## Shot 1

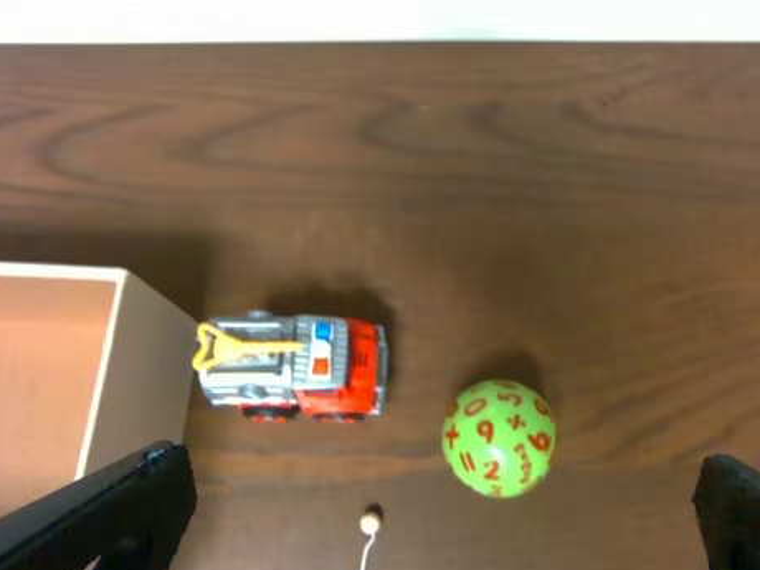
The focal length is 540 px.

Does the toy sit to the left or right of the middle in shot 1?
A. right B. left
A
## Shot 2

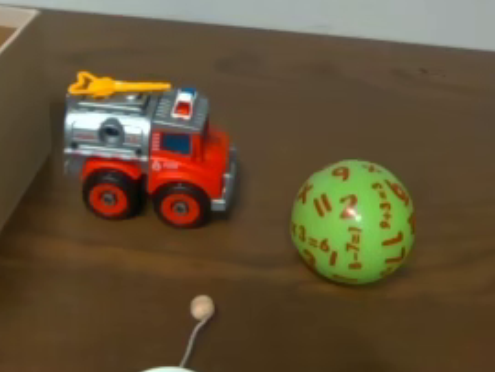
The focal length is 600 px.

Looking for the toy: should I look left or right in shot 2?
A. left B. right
B
